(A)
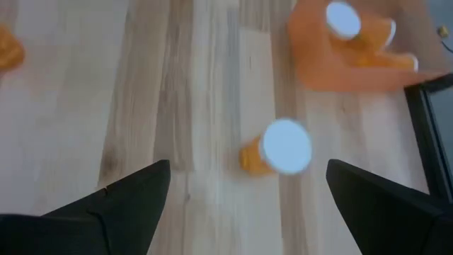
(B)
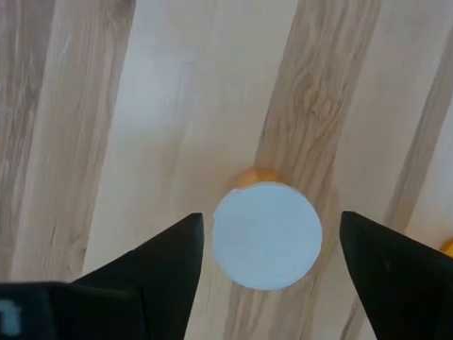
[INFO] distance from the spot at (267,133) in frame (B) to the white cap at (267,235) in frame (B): 0.079 meters
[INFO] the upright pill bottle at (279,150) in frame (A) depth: 0.182 meters
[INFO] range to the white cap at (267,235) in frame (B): 0.124 meters
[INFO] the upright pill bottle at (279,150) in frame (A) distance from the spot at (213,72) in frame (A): 0.128 meters
